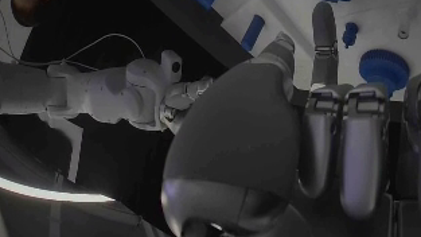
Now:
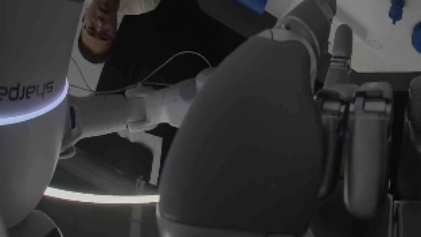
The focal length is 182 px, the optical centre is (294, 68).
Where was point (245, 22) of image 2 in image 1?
[186, 14]
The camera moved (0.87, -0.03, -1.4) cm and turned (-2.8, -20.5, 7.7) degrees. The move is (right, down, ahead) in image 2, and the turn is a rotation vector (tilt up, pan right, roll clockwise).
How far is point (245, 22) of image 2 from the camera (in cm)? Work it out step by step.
Same point in image 1: (186, 14)
Lens distortion: too large to triangulate
Estimated depth ≈ 48.3 cm
